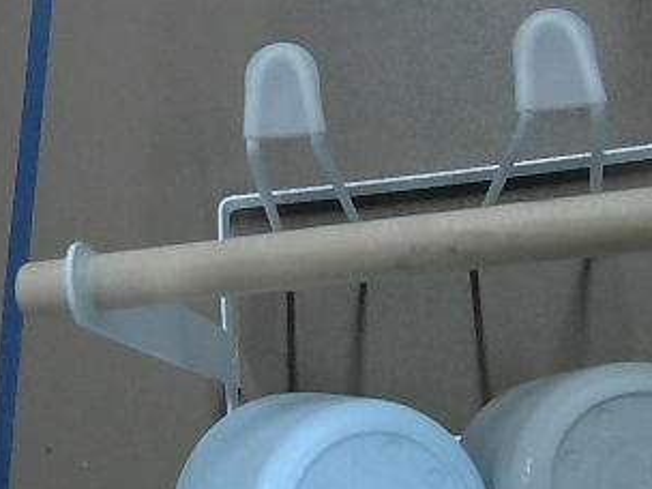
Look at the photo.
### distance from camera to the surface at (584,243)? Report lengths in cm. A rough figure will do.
Somewhere near 21cm.

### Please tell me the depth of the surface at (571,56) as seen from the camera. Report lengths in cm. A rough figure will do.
Close to 24cm.

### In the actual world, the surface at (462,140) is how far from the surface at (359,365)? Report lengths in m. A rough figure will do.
Estimated: 0.10m.

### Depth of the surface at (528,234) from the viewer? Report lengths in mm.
Roughly 212mm from the viewpoint.

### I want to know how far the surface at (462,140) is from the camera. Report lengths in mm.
That's 401mm.

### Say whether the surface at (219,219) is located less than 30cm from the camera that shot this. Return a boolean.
false

